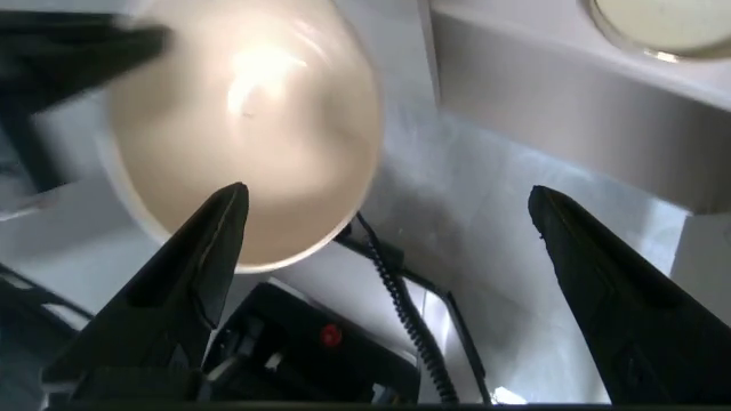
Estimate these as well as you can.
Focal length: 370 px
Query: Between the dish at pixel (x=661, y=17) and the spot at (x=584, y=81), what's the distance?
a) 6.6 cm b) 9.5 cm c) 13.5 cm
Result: a
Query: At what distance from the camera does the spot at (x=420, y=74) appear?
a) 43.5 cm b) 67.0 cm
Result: a
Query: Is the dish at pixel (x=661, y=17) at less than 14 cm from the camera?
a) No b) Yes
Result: a
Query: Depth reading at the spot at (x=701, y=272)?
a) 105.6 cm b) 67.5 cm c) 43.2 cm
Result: c
